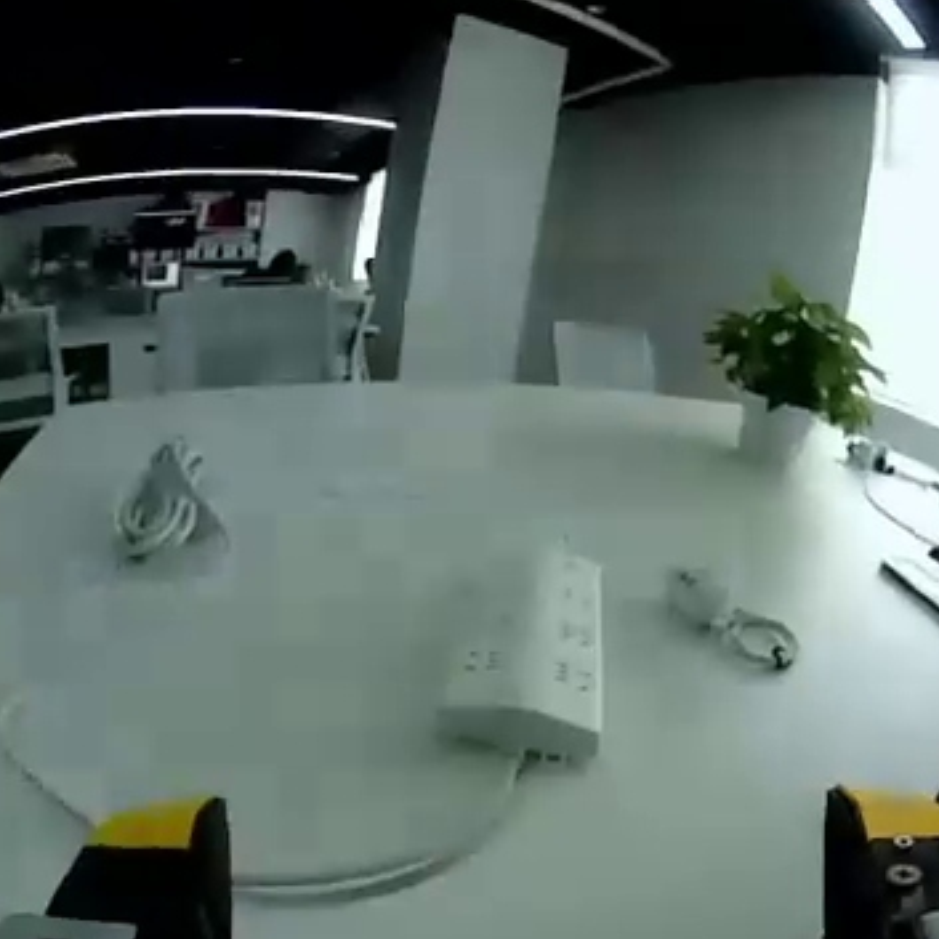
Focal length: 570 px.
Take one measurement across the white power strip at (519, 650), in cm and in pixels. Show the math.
Real size: about 9.0 cm
Edge pixels: (460, 645), (603, 659)
Size in the image = sqrt((603 - 460)^2 + (659 - 645)^2) = 144 px
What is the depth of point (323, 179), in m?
5.172
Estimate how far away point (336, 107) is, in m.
3.522
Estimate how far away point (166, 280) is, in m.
3.830
